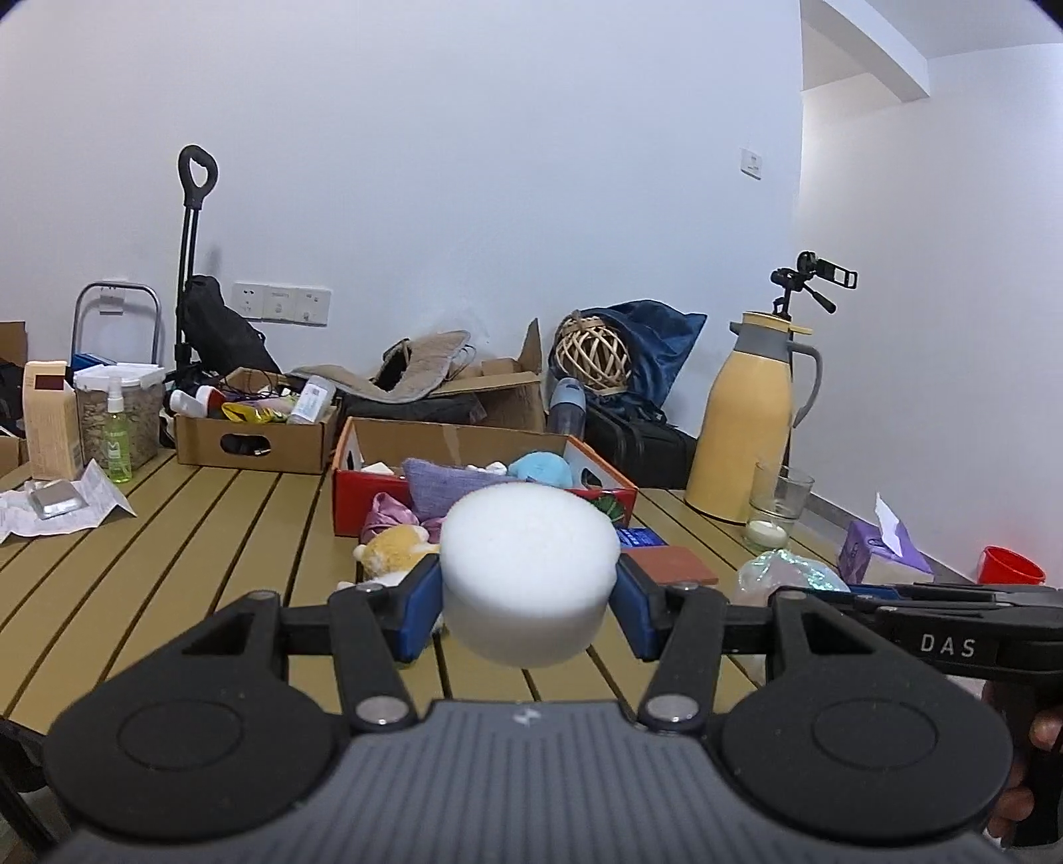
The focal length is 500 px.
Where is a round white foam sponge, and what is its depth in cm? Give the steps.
Position in the image: (527, 571)
Opposite edges: (440, 563), (613, 588)
Span in the image = √((613 - 440)² + (588 - 563)²) = 175 px
Physical span ≈ 4.9 cm
Distance = focal length · physical span / span in the image = 500 · 4.9 / 175 = 14.0 cm
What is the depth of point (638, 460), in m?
0.783
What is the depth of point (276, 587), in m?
0.360
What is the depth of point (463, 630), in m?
0.135
